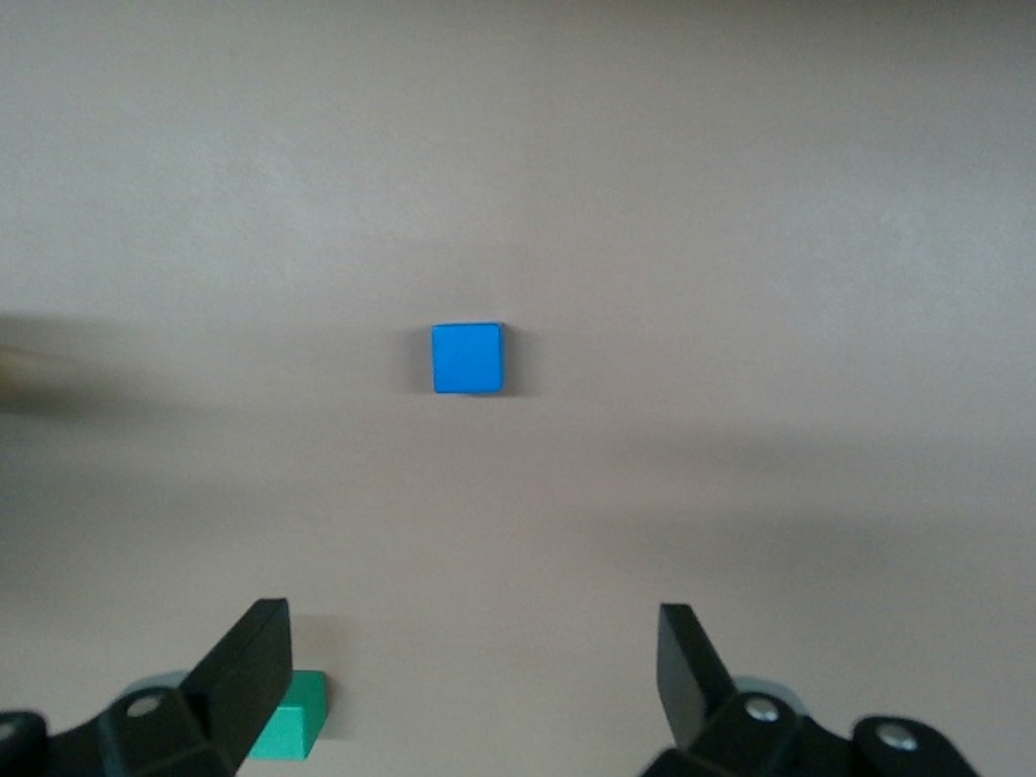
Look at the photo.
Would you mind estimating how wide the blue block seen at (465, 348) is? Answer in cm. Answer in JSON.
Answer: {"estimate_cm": 5.2}
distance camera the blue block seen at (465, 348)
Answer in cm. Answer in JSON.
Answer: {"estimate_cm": 45.5}
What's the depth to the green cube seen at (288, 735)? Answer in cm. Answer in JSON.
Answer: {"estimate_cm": 50.4}
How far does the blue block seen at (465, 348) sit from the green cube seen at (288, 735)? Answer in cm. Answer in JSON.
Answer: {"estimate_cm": 34.8}
